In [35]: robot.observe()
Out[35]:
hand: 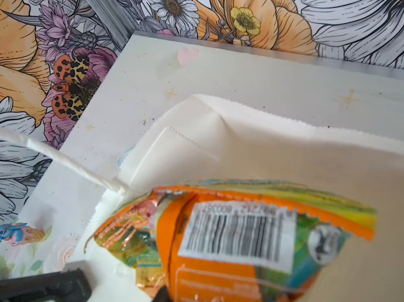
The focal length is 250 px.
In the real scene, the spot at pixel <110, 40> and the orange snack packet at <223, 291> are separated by 0.72 m, point to point.
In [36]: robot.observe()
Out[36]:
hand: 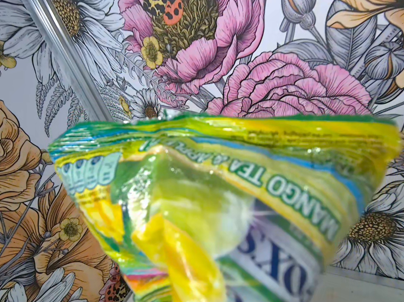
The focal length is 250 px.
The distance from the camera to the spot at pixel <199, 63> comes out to 0.50 m.
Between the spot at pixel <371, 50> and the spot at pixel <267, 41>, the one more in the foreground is the spot at pixel <371, 50>.
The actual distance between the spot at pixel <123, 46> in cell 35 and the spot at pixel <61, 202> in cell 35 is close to 0.42 m.
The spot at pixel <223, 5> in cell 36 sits 0.42 m from the camera.
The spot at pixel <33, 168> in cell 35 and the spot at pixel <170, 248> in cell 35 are 0.64 m apart.
